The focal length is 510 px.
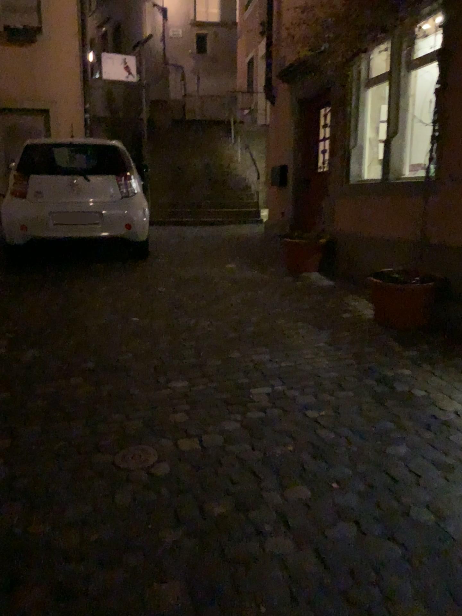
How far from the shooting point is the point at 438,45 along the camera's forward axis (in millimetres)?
3777

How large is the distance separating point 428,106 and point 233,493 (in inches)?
131

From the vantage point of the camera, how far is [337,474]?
2100mm

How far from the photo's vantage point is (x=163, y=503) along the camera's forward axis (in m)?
1.95

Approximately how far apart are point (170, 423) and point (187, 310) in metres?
1.79

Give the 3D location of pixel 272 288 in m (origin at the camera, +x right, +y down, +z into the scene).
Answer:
(0.39, -0.12, 4.82)

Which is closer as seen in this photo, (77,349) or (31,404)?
(31,404)

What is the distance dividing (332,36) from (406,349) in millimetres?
2619

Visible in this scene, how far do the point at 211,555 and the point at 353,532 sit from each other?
0.50 meters

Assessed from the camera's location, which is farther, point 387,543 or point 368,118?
point 368,118

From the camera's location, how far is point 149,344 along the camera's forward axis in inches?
139

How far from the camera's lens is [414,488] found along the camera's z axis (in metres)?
2.00

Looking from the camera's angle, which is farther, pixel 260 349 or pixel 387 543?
pixel 260 349

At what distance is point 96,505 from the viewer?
6.34 feet

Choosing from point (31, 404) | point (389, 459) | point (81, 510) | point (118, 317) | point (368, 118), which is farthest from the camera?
point (368, 118)

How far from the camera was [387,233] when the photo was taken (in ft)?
15.5

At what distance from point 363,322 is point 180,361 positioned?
1545mm

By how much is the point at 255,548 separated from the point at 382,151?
3.98 meters

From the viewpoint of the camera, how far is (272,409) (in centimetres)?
265

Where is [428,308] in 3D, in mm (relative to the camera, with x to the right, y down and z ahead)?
(1486, 51, 3844)

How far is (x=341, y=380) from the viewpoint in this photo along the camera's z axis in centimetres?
297

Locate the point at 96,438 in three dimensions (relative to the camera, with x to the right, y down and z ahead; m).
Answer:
(-0.62, 0.64, 2.39)

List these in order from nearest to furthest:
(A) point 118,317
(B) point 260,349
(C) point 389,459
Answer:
(C) point 389,459 < (B) point 260,349 < (A) point 118,317
